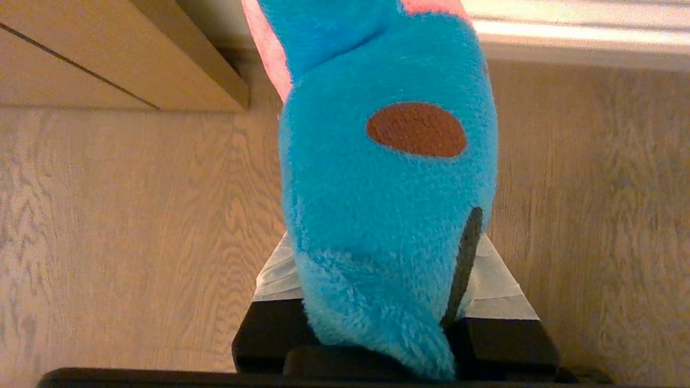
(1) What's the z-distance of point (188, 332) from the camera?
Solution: 59.1 cm
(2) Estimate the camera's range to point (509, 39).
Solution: 55.0 cm
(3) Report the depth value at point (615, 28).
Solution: 53.2 cm
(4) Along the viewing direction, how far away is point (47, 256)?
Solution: 60.7 cm
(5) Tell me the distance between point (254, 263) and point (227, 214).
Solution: 9.4 cm
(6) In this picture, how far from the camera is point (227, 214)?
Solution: 59.4 cm
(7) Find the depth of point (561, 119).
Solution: 59.5 cm
